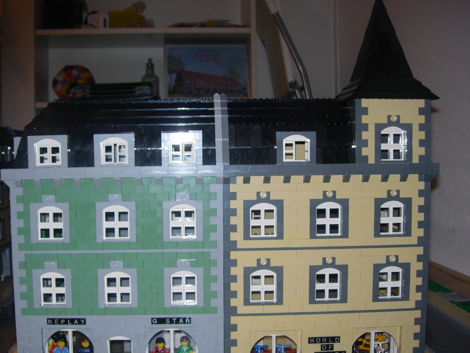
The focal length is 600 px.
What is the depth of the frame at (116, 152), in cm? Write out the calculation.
Endpoints: (114, 137), (114, 163)
Actual span ≈ 3.2 cm
Span in the image = 163 − 137 = 26 px
Distance = focal length × actual span ÷ span in the image = 600 × 3.2 ÷ 26 = 73.8 cm
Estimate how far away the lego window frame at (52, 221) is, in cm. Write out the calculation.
Endpoints: (50, 206), (50, 239)
Actual span ≈ 4.1 cm
Span in the image = 239 − 206 = 33 px
Distance = focal length × actual span ÷ span in the image = 600 × 4.1 ÷ 33 = 74.5 cm
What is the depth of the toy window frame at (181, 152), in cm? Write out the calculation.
Endpoints: (168, 153), (195, 153)
Actual span ≈ 3.1 cm
Span in the image = 195 − 168 = 27 px
Distance = focal length × actual span ÷ span in the image = 600 × 3.1 ÷ 27 = 68.9 cm
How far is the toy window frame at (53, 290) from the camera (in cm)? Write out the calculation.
Endpoints: (52, 272), (52, 305)
Actual span ≈ 4.0 cm
Span in the image = 305 − 272 = 33 px
Distance = focal length × actual span ÷ span in the image = 600 × 4.0 ÷ 33 = 72.7 cm
